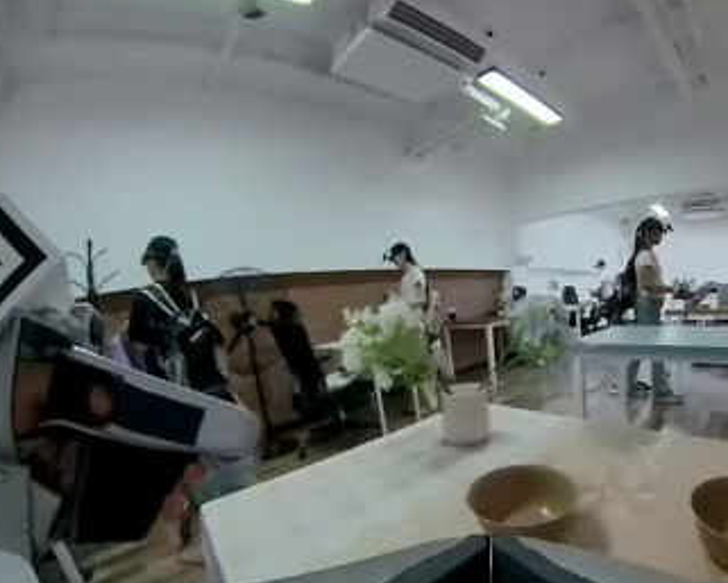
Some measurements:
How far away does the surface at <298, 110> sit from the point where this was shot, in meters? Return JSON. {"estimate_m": 3.32}
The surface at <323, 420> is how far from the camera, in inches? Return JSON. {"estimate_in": 107}
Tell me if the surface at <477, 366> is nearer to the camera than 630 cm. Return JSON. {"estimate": true}
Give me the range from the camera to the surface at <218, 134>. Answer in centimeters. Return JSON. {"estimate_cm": 298}
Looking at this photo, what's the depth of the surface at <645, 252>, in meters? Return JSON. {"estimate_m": 2.13}
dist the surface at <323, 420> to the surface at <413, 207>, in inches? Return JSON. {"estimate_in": 96}
